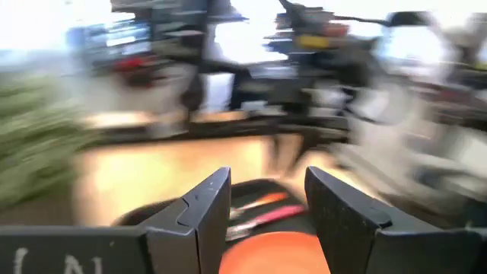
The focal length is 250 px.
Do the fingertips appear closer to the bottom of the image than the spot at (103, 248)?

no

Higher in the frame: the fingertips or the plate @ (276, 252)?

the fingertips

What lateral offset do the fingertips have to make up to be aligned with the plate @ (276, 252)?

37 mm to the right

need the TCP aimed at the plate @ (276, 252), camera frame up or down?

down

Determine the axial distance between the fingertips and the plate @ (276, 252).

200 mm

